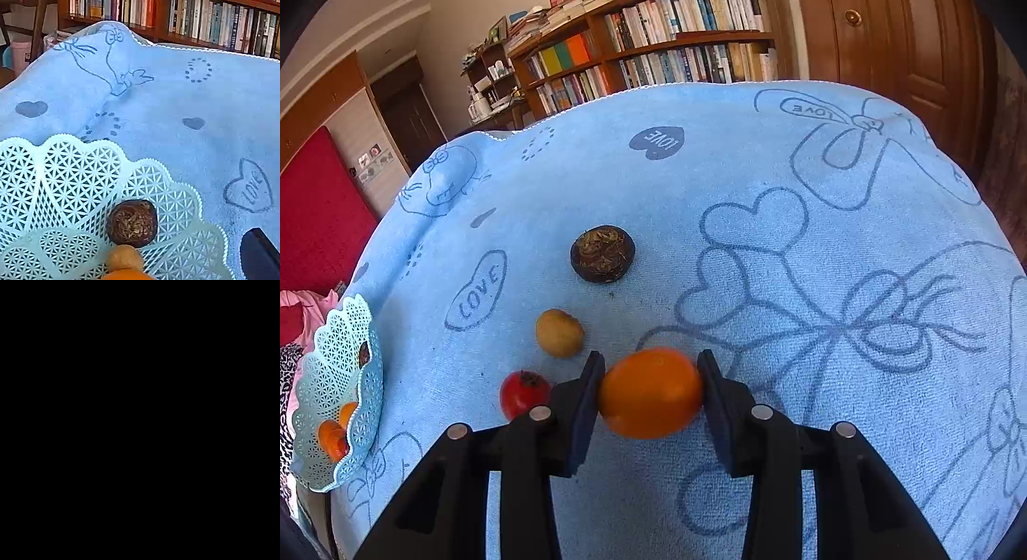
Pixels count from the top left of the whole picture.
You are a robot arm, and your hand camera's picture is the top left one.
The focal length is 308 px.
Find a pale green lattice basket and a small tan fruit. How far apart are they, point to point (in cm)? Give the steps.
Pale green lattice basket: at (30, 180), depth ≈ 25.5 cm
Small tan fruit: at (125, 258), depth ≈ 20.8 cm
Difference in the image plane ≈ 9.5 cm
Depth difference = 25.5 − 20.8 = 4.7 cm
Straight-line distance = √(difference in the image plane² + depth difference²) = √(9.5² + 4.7²) = 10.6 cm
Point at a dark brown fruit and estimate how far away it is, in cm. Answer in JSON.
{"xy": [131, 223], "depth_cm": 22.4}
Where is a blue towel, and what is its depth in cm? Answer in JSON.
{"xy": [219, 99], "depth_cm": 45.5}
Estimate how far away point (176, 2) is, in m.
1.423
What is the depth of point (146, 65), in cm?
53.3
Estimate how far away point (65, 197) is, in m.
0.261
